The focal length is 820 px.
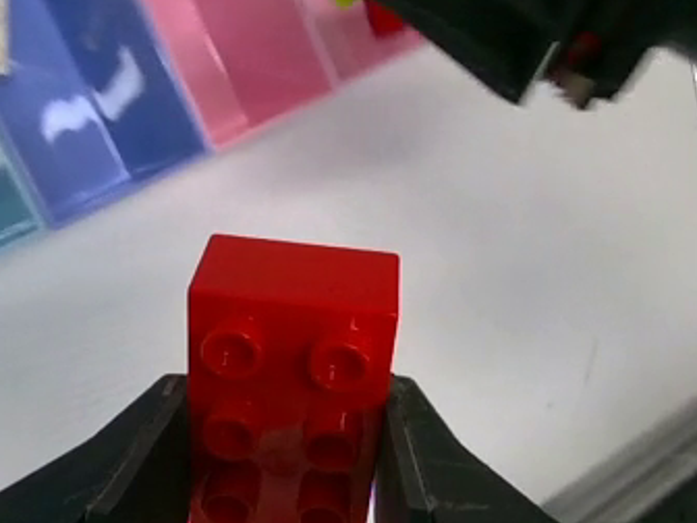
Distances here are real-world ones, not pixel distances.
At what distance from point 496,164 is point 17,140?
0.312 meters

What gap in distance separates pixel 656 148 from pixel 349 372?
2.011 feet

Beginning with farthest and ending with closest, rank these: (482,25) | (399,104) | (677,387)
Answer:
1. (677,387)
2. (399,104)
3. (482,25)

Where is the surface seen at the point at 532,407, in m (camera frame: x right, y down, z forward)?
(0.123, 0.098, 0.549)

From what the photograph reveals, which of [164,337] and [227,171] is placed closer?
[164,337]

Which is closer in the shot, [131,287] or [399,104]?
[131,287]

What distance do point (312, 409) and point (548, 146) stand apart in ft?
1.602

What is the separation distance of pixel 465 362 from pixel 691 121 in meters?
0.350

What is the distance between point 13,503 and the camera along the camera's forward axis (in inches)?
3.28

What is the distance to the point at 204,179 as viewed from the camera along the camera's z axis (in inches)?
15.81

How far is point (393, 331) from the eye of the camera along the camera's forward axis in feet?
0.402

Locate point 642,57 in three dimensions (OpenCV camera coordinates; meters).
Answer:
(0.080, -0.055, 0.229)

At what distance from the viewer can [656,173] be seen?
2.204 feet

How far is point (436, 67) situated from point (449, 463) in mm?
442

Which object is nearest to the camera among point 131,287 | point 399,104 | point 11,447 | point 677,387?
point 11,447

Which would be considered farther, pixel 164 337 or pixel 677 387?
pixel 677 387

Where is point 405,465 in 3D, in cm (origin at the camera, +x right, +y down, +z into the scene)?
(0.7, 2.5, 9.8)

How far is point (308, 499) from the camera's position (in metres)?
0.133

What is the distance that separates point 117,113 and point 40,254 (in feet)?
0.229

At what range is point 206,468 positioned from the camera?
134mm

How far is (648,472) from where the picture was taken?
0.639m

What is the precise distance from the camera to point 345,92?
466 millimetres

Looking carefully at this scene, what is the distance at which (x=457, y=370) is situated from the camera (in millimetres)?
506
